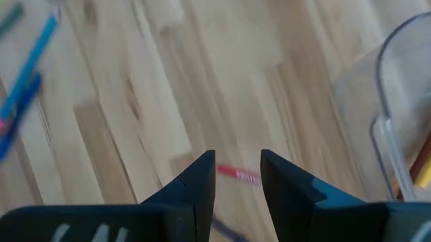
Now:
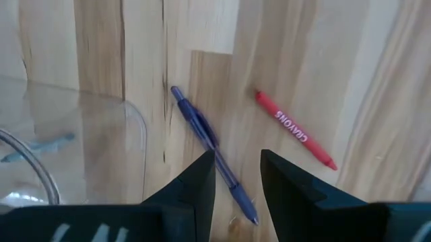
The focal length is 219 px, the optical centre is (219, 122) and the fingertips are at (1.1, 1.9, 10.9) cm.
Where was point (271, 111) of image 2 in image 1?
[232, 174]
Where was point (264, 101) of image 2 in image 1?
[226, 169]
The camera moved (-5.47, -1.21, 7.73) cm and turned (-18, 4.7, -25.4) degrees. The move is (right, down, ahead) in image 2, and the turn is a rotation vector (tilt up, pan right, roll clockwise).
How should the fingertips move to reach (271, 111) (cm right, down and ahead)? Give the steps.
In image 1: (232, 174)
Lens distortion: small
Corrected for the turn = (232, 174) rotated by (18, -4.7, 25.4) degrees = (206, 103)
Parallax in x = 206 - 271 = -65 px
Pixels from centre = 206 - 219 = -13 px
Depth = (focal length * move right - pixels from centre * move ahead) / parallax = (219 * (-5.47) - (-13) * 7.73) / (-65) = (-1197.93 - (-100.49)) / (-65) = -1097.44 / (-65) = 16.9 cm
Right of the camera = (x - centre x) * depth / focal length = (271 - 219) * 16.9 / 219 = 4.0 cm
Down from the camera = (y - centre y) * depth / focal length = (111 - 122) * 16.9 / 219 = -0.8 cm
Offset = (right, down, depth) - fingertips = (4.0, -0.8, 16.9) - (1.1, 1.9, 10.9) = (2.9, -2.7, 6.0) cm
If I closed now, would that point be between the fingertips? no
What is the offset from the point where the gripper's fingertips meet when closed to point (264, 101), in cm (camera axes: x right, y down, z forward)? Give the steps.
In image 1: (226, 169)
Lens distortion: small
Corrected for the turn = (226, 169) rotated by (18, -4.7, 25.4) degrees = (203, 96)
Parallax in x = 203 - 264 = -61 px
Pixels from centre = 203 - 219 = -16 px
Depth = (focal length * move right - pixels from centre * move ahead) / parallax = (219 * (-5.47) - (-16) * 7.73) / (-61) = (-1197.93 - (-123.68)) / (-61) = -1074.25 / (-61) = 17.6 cm
Right of the camera = (x - centre x) * depth / focal length = (264 - 219) * 17.6 / 219 = 3.6 cm
Down from the camera = (y - centre y) * depth / focal length = (101 - 122) * 17.6 / 219 = -1.7 cm
Offset = (right, down, depth) - fingertips = (3.6, -1.7, 17.6) - (1.1, 1.9, 10.9) = (2.5, -3.6, 6.7) cm
If I closed now, would that point be between the fingertips? no
